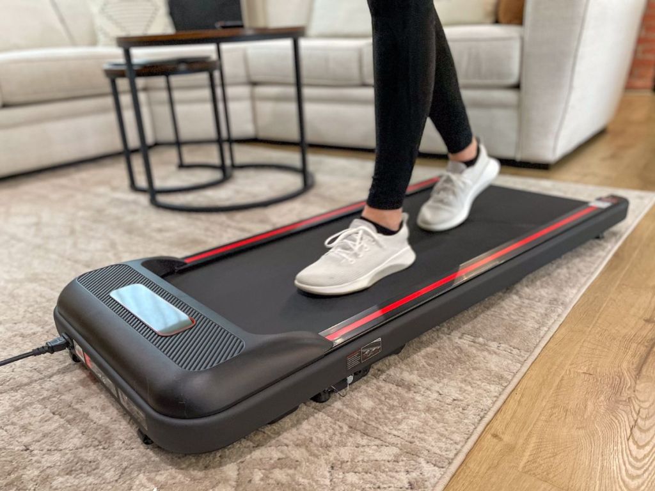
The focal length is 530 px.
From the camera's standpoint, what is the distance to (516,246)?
121cm

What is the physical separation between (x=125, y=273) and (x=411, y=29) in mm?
714

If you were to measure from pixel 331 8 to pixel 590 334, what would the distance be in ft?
8.06

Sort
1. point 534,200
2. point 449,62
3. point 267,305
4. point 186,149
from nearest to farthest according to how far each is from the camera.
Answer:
point 267,305 → point 449,62 → point 534,200 → point 186,149

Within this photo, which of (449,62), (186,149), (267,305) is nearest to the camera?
(267,305)

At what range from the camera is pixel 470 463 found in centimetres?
75

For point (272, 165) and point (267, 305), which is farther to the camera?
point (272, 165)

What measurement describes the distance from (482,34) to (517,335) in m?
1.47

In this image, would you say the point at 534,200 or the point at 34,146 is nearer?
the point at 534,200

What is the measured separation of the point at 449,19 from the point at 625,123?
53.9 inches

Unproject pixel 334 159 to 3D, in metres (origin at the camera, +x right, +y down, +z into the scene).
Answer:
(0.04, -0.41, 2.54)

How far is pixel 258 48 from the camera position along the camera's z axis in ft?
8.92

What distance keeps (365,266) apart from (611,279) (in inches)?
24.9

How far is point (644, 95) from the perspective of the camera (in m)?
4.07

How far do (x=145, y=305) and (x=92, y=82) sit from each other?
203 cm

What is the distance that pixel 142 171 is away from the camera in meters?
2.50

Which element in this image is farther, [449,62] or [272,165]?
[272,165]

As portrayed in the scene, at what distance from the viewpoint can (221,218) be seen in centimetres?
181

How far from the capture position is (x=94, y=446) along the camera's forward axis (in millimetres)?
804

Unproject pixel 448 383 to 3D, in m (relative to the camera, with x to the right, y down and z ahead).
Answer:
(0.21, 0.24, 0.91)

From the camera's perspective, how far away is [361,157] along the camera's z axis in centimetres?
256

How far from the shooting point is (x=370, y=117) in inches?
98.3

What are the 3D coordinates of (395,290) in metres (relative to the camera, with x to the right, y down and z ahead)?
(0.14, 0.09, 1.06)
